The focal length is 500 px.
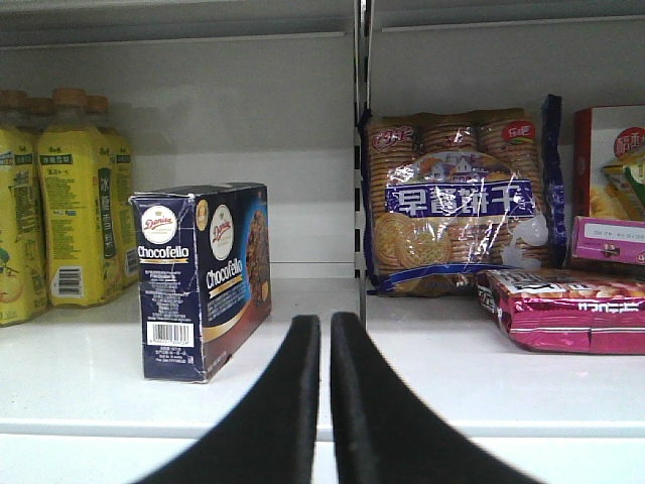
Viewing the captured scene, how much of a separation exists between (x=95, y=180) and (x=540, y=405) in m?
0.43

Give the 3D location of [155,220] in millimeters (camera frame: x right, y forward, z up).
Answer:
(-101, 305, 5)

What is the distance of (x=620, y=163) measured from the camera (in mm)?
484

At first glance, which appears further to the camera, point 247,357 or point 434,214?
point 434,214

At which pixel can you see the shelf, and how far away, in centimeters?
(91,379), 33.1 centimeters

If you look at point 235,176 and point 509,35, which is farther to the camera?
point 235,176

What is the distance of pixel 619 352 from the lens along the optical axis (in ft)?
1.07

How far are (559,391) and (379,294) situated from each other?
235mm

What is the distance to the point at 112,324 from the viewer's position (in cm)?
44.5

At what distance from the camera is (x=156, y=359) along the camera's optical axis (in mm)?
322

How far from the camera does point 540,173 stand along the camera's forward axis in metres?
0.50

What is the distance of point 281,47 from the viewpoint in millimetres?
567

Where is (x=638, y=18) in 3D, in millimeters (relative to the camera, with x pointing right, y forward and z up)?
(326, 516, 216)

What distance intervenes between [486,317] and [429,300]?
6.8 centimetres

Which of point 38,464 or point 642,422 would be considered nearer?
point 642,422

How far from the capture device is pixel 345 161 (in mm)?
582

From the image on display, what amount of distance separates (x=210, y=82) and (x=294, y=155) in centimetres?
12.9

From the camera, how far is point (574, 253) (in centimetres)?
39.7
